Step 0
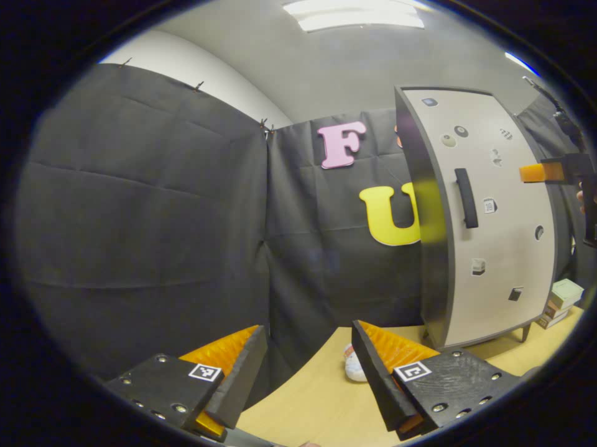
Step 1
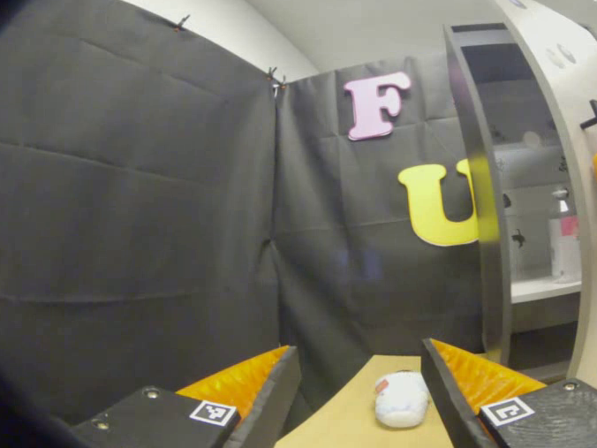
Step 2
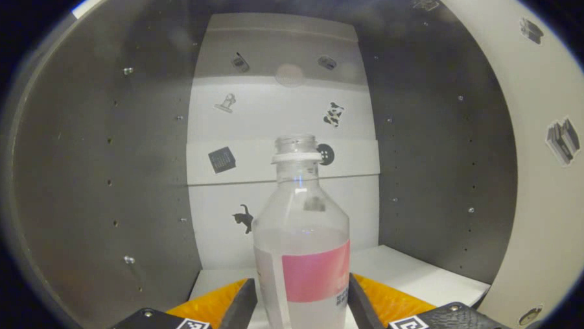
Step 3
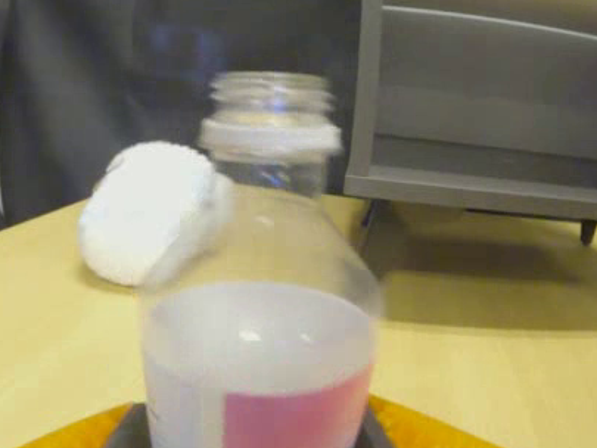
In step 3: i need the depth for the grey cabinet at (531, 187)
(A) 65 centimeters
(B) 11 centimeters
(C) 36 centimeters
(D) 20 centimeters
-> (C) 36 centimeters
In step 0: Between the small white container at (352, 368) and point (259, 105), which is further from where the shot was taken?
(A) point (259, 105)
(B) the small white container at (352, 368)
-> (A) point (259, 105)
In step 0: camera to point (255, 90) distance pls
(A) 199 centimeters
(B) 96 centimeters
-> (A) 199 centimeters
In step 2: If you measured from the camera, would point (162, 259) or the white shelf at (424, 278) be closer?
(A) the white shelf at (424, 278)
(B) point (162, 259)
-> (B) point (162, 259)
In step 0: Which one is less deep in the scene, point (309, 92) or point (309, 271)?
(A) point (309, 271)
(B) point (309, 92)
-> (A) point (309, 271)
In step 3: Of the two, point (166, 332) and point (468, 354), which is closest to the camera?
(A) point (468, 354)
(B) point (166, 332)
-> (B) point (166, 332)
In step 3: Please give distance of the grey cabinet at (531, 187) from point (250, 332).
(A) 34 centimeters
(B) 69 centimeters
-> (A) 34 centimeters
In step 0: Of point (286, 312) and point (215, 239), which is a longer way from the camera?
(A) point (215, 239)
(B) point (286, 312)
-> (B) point (286, 312)
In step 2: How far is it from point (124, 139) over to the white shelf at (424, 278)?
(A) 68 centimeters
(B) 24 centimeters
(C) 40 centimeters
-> (C) 40 centimeters
